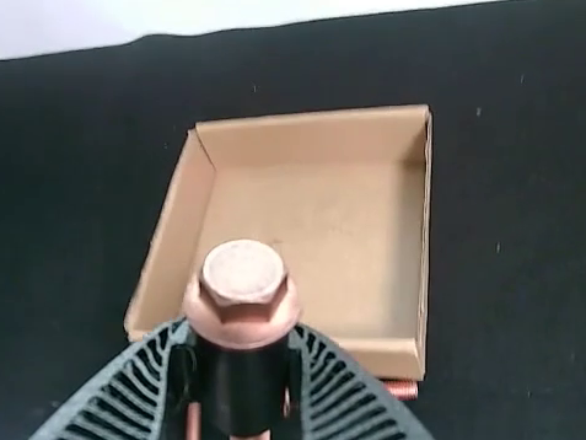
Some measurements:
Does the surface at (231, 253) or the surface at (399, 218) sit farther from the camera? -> the surface at (399, 218)
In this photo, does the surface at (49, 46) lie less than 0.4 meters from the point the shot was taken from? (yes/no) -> no
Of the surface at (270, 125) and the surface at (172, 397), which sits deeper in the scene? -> the surface at (270, 125)
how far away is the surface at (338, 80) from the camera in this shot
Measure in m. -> around 0.435 meters
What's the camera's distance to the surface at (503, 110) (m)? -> around 0.377 meters
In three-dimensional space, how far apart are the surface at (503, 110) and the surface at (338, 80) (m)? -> around 0.124 meters
